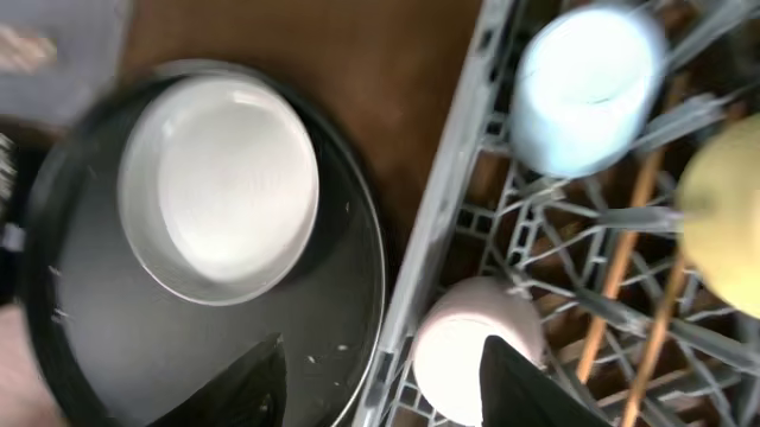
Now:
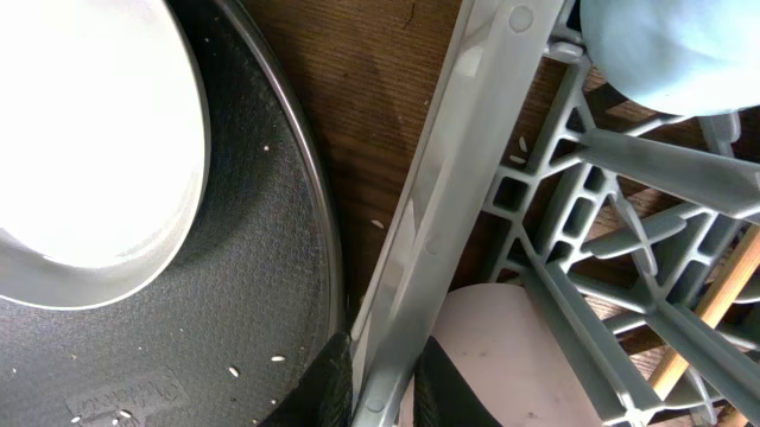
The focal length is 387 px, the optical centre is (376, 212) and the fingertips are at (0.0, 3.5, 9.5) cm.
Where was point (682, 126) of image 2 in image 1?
[570, 187]
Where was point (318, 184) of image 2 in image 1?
[378, 231]
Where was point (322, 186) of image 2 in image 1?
[380, 232]
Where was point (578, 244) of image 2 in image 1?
[526, 253]
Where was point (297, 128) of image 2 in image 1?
[366, 196]
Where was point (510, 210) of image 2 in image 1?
[484, 233]
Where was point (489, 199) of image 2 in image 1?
[472, 228]
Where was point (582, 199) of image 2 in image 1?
[524, 226]
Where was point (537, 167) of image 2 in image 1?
[496, 208]
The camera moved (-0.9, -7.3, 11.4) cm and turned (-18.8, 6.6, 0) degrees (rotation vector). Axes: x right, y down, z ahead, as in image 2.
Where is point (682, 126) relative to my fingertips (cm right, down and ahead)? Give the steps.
Same point in image 1: (570, 187)
Lens distortion: small
Corrected for the turn = (570, 187) rotated by (18.8, -6.6, 0) degrees = (529, 57)
Disparity in x = 529 - 682 = -153 px
Pixels from centre = 529 - 376 = 153 px
Depth = (focal length * move right - pixels from centre * move ahead) / disparity = (387 * (-0.9) - 153 * 11.4) / (-153) = (-348.3 - 1744.2) / (-153) = -2092.5 / (-153) = 13.7 cm
Right of the camera: about 11.0 cm
Down from the camera: about -3.1 cm
From the fingertips = (right, down, depth) - fingertips = (11.0, -3.1, 13.7) - (0.0, 3.5, 9.5) = (11.0, -6.6, 4.2) cm
Between the fingers? no
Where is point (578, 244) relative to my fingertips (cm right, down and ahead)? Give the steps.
Same point in image 1: (526, 253)
Lens distortion: small
Corrected for the turn = (526, 253) rotated by (18.8, -6.6, 0) degrees = (479, 125)
Disparity in y = 125 - 244 = -119 px
Pixels from centre = 125 - 212 = -87 px
Depth = (focal length * move down - pixels from centre * move ahead) / disparity = (387 * (-7.3) - (-87) * 11.4) / (-119) = (-2825.1 - (-991.8)) / (-119) = -1833.3 / (-119) = 15.4 cm
Right of the camera = (x - centre x) * depth / focal length = (578 - 376) * 15.4 / 387 = 8.0 cm
Down from the camera = (y - centre y) * depth / focal length = (244 - 212) * 15.4 / 387 = 1.3 cm
From the fingertips = (right, down, depth) - fingertips = (8.0, 1.3, 15.4) - (0.0, 3.5, 9.5) = (8.0, -2.2, 5.9) cm
Between the fingers? no
